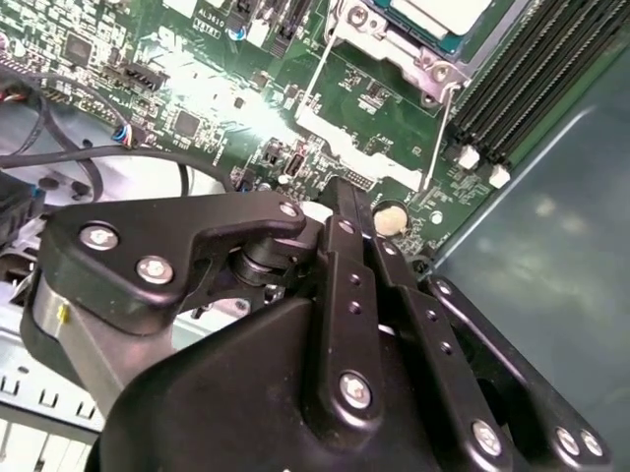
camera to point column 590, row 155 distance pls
172 mm
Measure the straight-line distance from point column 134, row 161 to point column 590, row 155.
236 mm
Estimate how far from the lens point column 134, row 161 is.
229 mm
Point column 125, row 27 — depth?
179 mm
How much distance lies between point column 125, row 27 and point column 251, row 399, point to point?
186 mm
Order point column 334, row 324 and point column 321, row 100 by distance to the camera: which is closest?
point column 334, row 324
